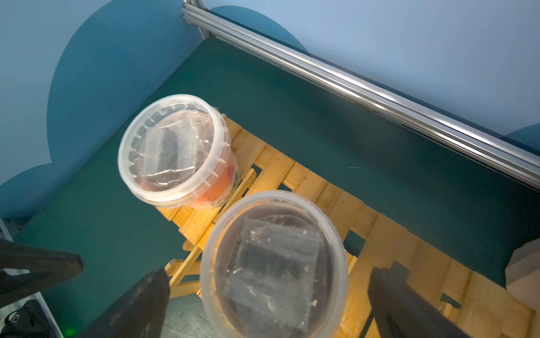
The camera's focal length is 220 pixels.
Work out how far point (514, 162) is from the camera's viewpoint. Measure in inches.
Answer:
Approximately 14.3 inches.
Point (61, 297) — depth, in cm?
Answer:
Estimated at 45.8 centimetres.
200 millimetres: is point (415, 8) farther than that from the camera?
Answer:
yes
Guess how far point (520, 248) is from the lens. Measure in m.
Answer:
That's 0.372 metres.
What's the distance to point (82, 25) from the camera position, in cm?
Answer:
46.2 centimetres.
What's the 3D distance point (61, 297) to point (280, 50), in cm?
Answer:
Close to 68.7 centimetres.
